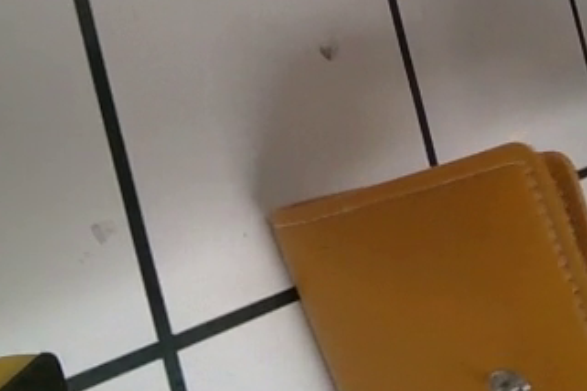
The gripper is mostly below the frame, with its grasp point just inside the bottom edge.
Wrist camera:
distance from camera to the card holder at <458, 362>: 167 mm
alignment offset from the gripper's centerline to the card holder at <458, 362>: right: 27 mm / down: 51 mm
